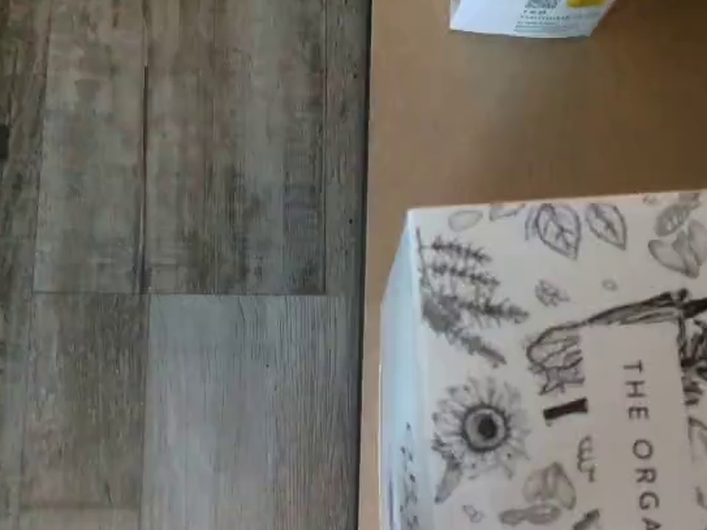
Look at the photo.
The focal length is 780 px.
1. In terms of depth, which comes first from the camera: the spot at (x=695, y=357) or the spot at (x=9, y=448)?
The spot at (x=695, y=357)
2. How much extra distance from the camera does the spot at (x=224, y=390) have compared with the spot at (x=514, y=78)? (in millimeters)
54mm
3. Is the camera more than 900mm away from the spot at (x=259, y=474)? Reply YES or NO.
NO
